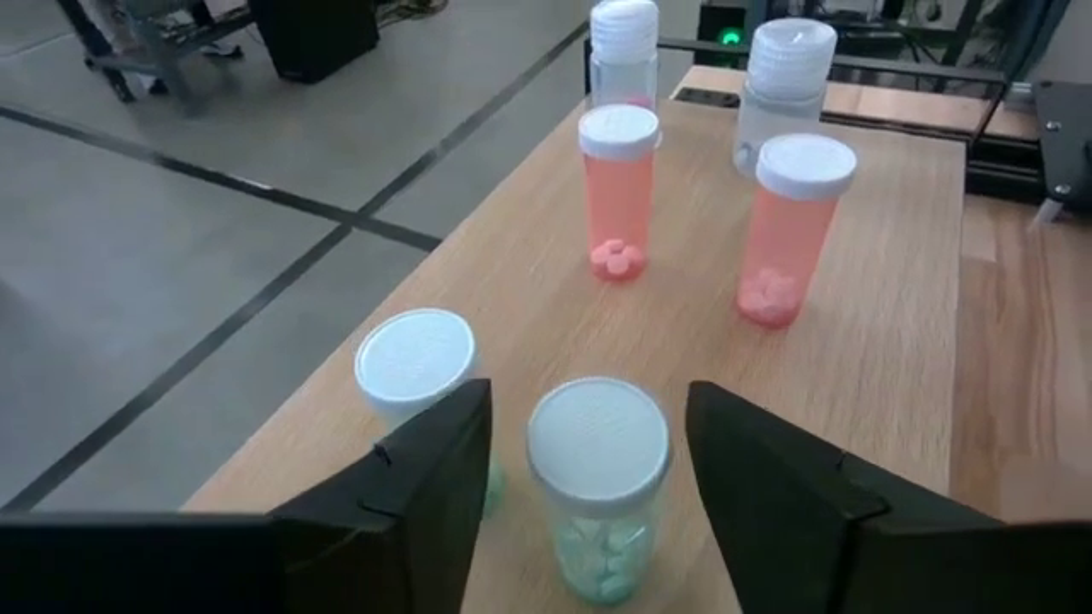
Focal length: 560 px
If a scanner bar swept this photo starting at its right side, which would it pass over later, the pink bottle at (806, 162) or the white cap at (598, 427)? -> The white cap.
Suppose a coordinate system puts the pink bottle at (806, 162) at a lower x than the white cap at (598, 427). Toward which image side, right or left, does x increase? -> Left.
